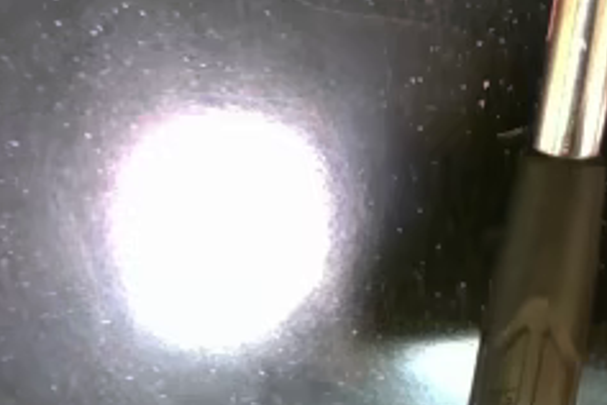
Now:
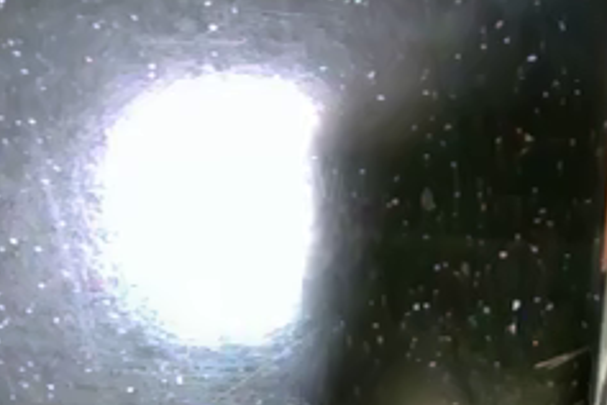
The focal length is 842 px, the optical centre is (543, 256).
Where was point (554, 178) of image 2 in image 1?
out of view
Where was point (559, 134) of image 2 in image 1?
out of view
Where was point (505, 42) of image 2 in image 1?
out of view
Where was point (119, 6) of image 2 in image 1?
out of view
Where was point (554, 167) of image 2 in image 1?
out of view
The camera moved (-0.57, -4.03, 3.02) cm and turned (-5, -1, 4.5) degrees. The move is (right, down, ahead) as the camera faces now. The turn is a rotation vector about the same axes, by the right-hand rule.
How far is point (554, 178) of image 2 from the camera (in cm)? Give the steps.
Same point in image 1: out of view, so can't triangulate
Depth ≈ 8.5 cm
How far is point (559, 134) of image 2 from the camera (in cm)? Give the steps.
Same point in image 1: out of view, so can't triangulate
Depth ≈ 8.4 cm
